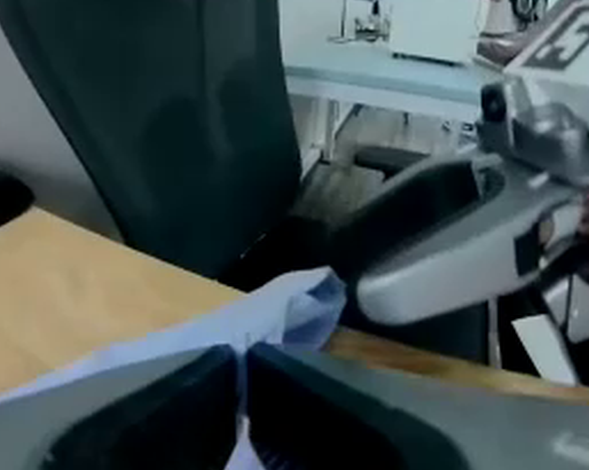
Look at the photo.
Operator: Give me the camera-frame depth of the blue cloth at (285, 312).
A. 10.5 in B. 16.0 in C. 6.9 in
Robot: C
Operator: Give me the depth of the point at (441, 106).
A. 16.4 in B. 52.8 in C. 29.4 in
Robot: C
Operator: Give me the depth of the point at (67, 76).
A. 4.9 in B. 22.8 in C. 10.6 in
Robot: C
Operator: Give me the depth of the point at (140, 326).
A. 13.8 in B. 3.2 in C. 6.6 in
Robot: C
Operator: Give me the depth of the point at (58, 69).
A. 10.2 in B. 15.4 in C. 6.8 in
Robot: A
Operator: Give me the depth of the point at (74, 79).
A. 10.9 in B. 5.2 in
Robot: A
